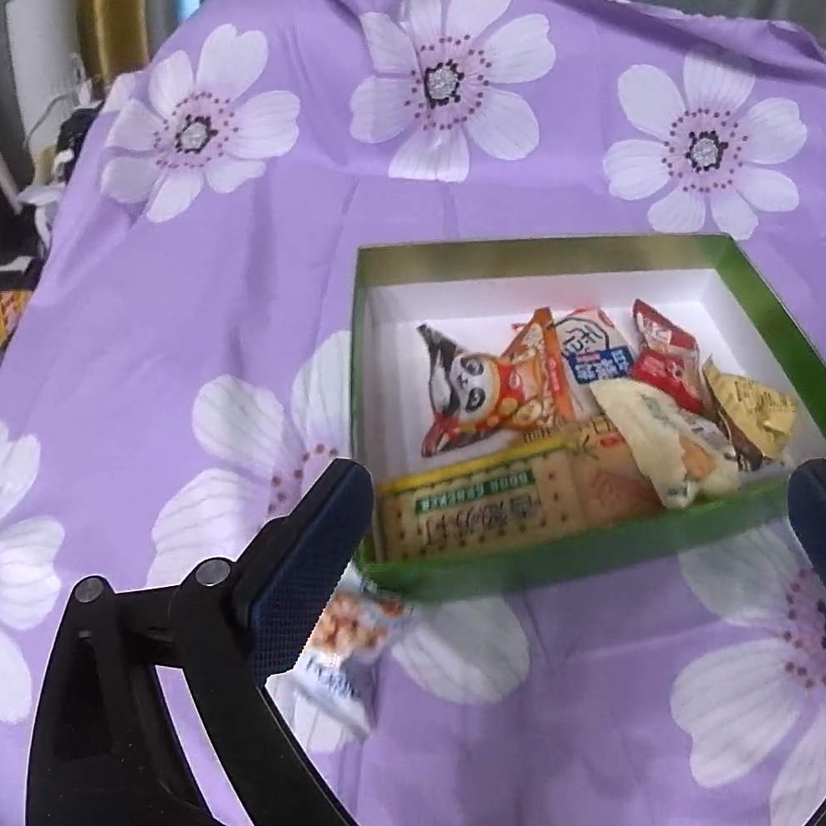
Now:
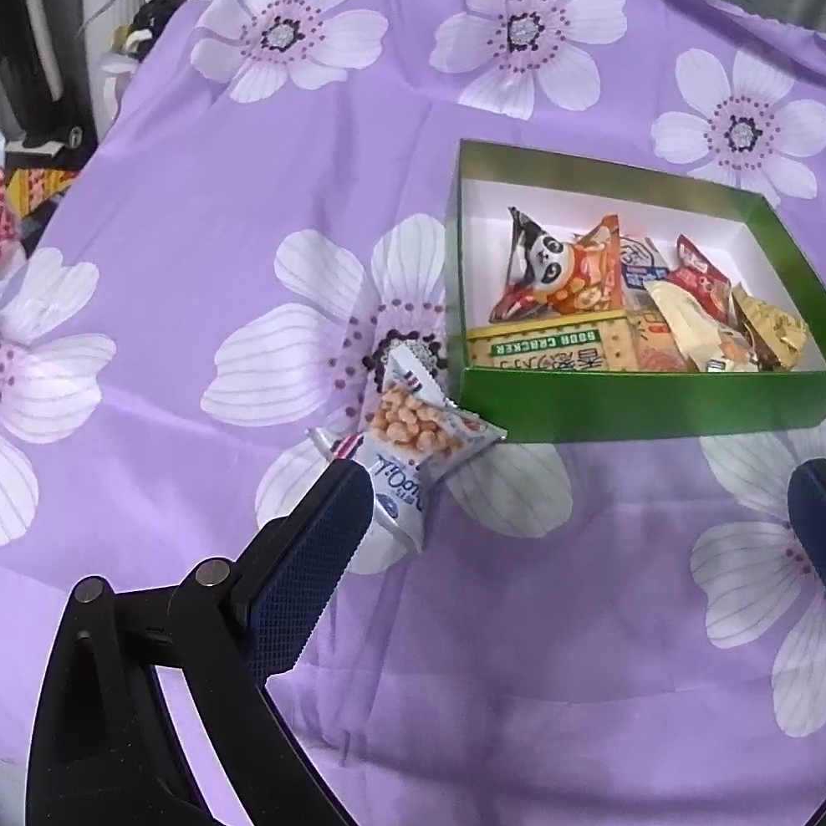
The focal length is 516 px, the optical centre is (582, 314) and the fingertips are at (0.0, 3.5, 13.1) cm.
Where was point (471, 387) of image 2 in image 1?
[382, 579]
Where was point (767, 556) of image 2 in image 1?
[763, 678]
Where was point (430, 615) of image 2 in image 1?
[394, 792]
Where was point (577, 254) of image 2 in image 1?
[502, 371]
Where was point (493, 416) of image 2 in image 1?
[422, 591]
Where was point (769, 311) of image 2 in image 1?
[748, 388]
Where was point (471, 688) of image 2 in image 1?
out of view
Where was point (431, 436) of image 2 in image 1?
[350, 632]
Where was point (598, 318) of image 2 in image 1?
[530, 453]
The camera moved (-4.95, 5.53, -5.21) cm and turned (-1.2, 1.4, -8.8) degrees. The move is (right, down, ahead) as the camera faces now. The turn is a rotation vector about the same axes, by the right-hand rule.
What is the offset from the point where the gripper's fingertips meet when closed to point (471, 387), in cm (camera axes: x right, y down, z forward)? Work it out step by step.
Same point in image 1: (382, 579)
Lens distortion: too large to triangulate
Estimated depth: about 22.7 cm
Right of the camera = (x - centre x) * depth / focal length = (471 - 582) * 22.7 / 516 = -4.9 cm
Down from the camera = (y - centre y) * depth / focal length = (387 - 314) * 22.7 / 516 = 3.2 cm
From the fingertips = (right, down, depth) - fingertips = (-4.9, 3.2, 22.7) - (0.0, 3.5, 13.1) = (-4.9, -0.3, 9.6) cm
Between the fingers? no
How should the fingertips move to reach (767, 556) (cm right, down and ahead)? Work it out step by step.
Same point in image 1: (763, 678)
Lens distortion: too large to triangulate
Estimated depth: about 26.7 cm
Right of the camera: about 11.0 cm
Down from the camera: about 14.3 cm
From the fingertips = (right, down, depth) - fingertips = (11.0, 14.3, 26.7) - (0.0, 3.5, 13.1) = (11.0, 10.8, 13.6) cm
Between the fingers? no
